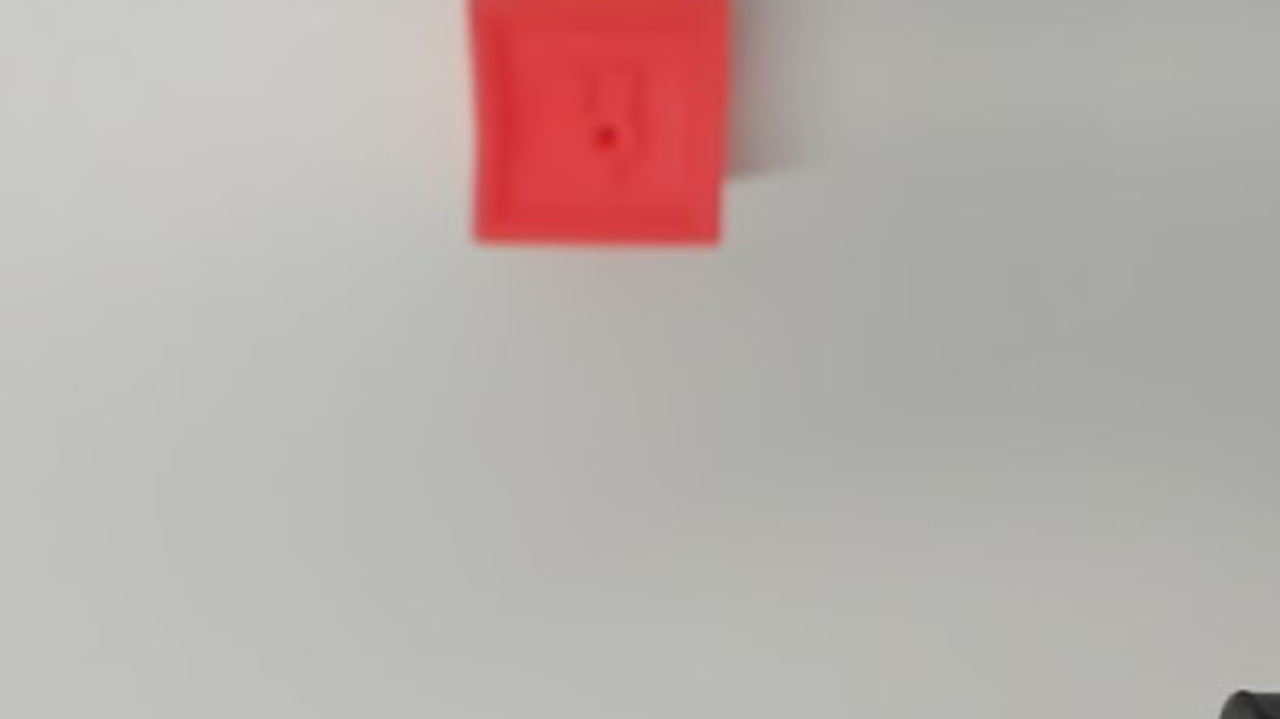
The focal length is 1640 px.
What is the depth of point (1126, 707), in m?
0.439
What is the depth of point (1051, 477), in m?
0.420
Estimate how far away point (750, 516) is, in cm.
42.4
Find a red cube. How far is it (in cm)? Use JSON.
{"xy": [604, 63], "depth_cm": 33.9}
